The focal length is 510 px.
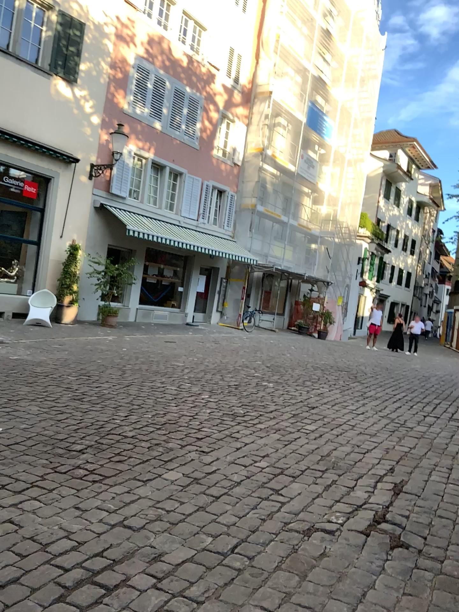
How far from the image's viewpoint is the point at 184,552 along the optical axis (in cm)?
250

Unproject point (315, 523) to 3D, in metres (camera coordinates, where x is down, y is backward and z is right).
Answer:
(1.29, -2.94, 0.50)

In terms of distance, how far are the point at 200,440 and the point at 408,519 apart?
1.93 m

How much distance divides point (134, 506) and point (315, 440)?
232 centimetres

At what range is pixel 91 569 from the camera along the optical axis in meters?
2.29

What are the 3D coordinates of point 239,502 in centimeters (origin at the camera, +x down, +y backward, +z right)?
(126, -317, 6)

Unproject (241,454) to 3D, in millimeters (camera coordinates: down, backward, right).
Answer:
(1269, -4184, 105)

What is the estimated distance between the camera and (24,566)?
2275mm

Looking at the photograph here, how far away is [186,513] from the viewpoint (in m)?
2.94

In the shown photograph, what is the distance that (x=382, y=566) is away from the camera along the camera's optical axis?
251cm

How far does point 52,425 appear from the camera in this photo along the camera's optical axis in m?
4.48

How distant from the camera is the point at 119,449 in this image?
401 cm

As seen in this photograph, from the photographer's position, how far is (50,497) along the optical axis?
3.02 m

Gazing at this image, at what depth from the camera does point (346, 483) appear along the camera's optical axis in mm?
3686
